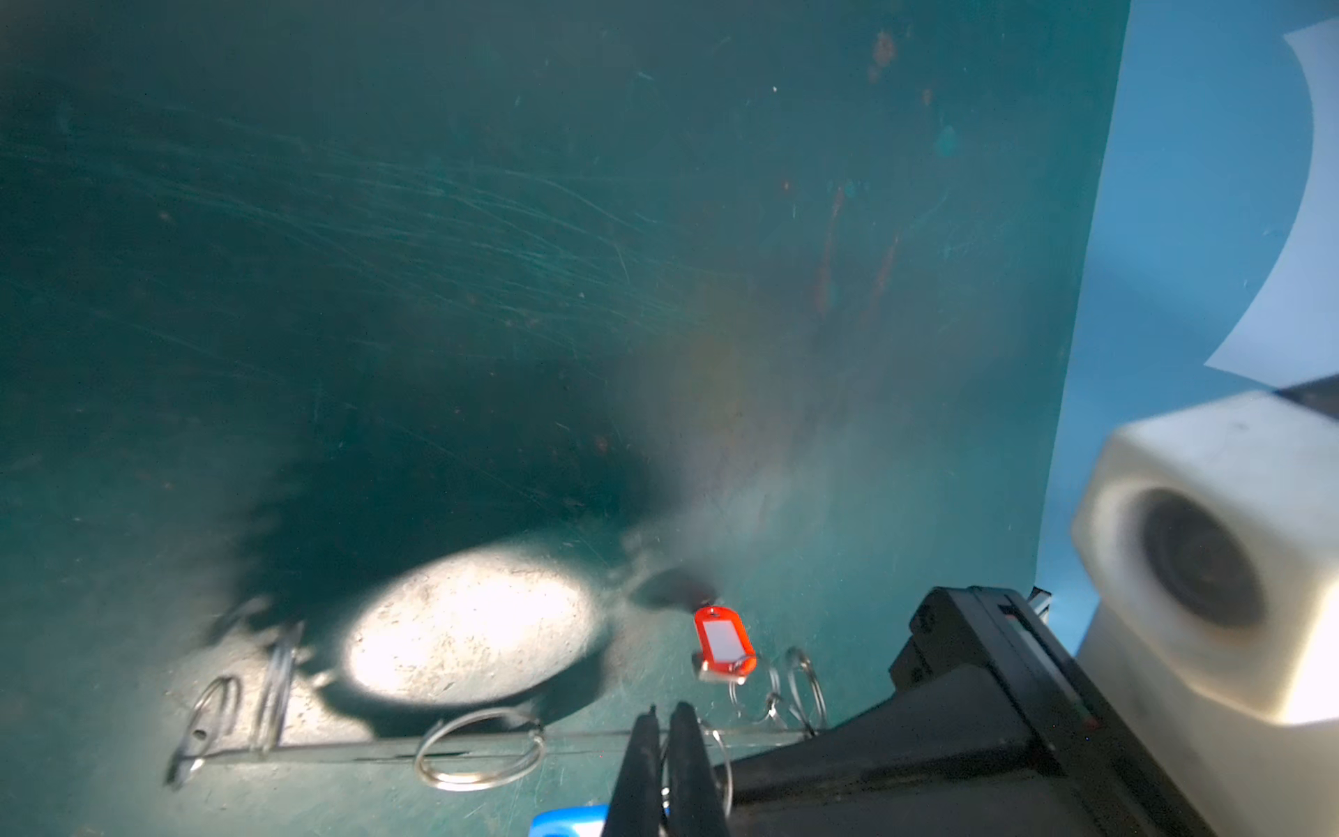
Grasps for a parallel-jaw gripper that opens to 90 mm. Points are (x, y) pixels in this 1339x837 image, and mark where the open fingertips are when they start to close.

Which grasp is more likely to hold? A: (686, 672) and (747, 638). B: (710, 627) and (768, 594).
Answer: A

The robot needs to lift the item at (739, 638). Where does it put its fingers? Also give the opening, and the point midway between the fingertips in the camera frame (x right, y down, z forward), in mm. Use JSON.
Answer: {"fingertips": [[681, 667], [750, 637]], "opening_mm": 45, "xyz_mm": [29, 88, 236]}

